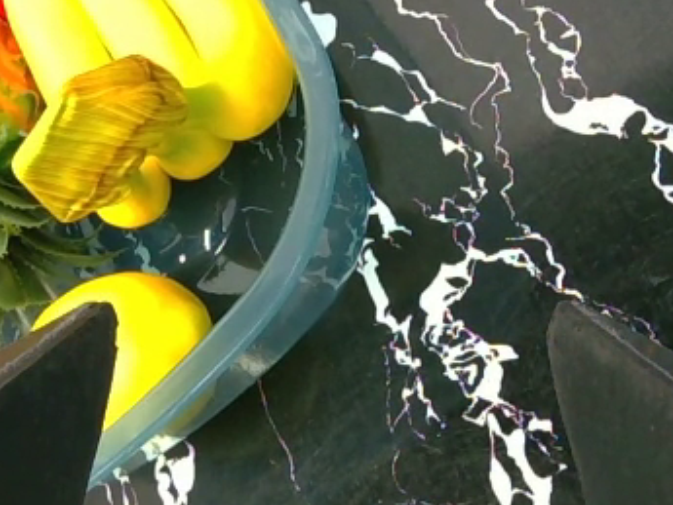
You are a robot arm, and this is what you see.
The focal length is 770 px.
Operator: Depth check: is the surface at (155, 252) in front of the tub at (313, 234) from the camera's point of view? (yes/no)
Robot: No.
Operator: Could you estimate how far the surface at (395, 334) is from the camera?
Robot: 28.3 cm or so.
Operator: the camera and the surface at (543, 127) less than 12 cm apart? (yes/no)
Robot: No.
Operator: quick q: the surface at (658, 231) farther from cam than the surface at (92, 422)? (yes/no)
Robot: Yes.
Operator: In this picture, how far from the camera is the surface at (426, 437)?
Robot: 26.7 cm, roughly.
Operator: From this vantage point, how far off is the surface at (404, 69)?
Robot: 30.7 cm or so.
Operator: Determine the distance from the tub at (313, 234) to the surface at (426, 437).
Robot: Around 9.4 cm, point to point.
